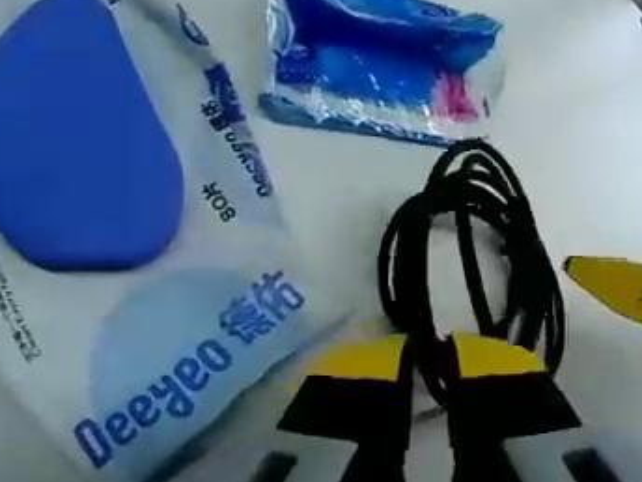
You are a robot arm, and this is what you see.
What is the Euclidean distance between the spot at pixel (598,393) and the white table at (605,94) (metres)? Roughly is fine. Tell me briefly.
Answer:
Best guess: 0.34 meters.
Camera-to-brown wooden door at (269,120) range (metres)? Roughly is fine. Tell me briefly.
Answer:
There isn't a brown wooden door in this view.
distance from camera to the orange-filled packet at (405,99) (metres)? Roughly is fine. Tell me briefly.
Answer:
I don't see an orange-filled packet.
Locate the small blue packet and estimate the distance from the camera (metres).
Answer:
(381,45), 0.17 meters
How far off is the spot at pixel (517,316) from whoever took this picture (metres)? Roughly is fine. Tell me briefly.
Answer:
Close to 0.17 meters.
